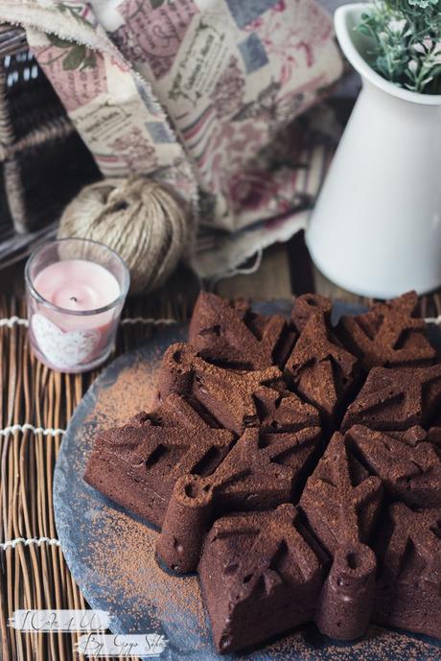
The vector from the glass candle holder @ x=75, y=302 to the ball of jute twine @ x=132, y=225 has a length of 0.060 metres.
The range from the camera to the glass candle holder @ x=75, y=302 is 0.806 metres.
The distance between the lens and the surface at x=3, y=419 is 0.795 metres.
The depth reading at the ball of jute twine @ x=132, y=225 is 0.833 metres.
